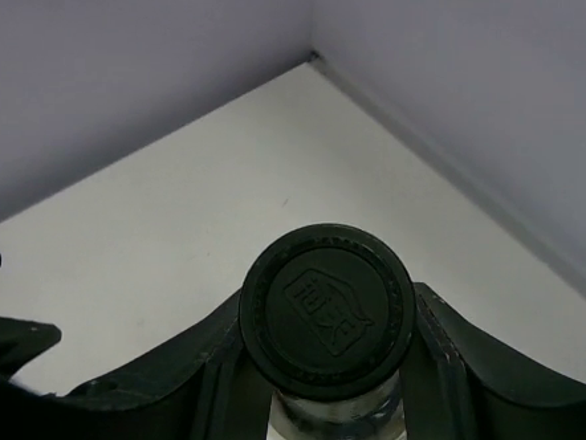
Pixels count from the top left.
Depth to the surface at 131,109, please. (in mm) 715 millimetres
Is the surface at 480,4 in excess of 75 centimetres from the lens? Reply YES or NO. NO
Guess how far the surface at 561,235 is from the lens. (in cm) 60.6 centimetres
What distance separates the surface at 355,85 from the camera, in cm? 77.5 centimetres
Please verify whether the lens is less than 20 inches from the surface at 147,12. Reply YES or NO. NO
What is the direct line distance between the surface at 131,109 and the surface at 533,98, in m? 0.504 metres
